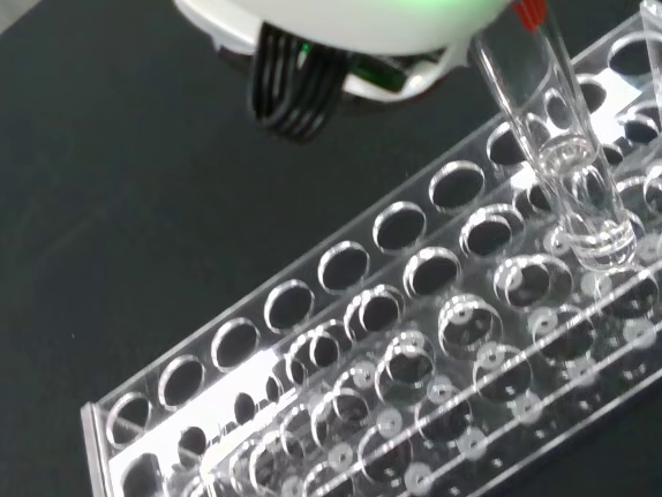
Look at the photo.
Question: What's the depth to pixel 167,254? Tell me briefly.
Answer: In camera coordinates, pixel 167,254 has a depth of 15.7 in.

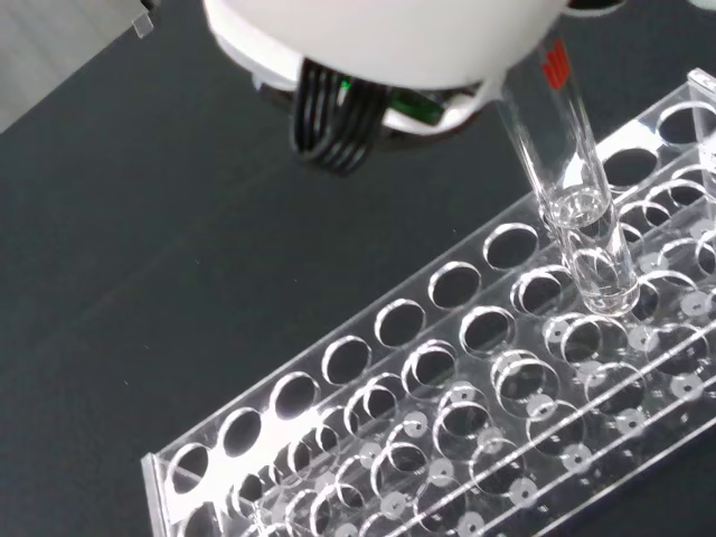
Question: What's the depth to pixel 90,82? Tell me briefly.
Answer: In camera coordinates, pixel 90,82 has a depth of 25.5 in.

